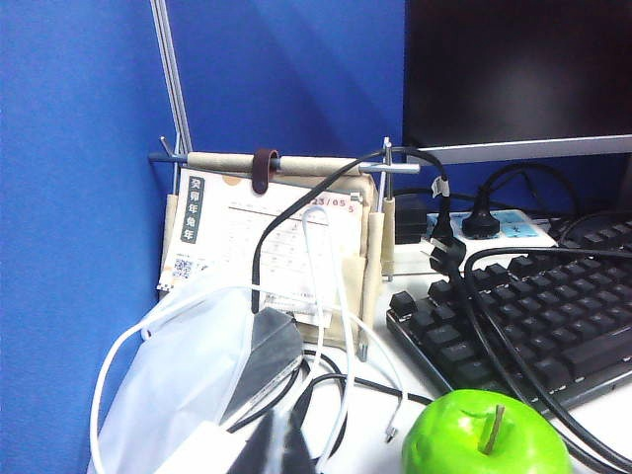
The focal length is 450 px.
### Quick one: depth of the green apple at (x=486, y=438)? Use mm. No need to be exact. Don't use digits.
two hundred fifteen millimetres

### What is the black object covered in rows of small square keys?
It is a computer keyboard.

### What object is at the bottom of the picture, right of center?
A green apple

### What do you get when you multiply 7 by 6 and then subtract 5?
You get 37.

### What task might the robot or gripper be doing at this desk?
Possibly picking up an apple

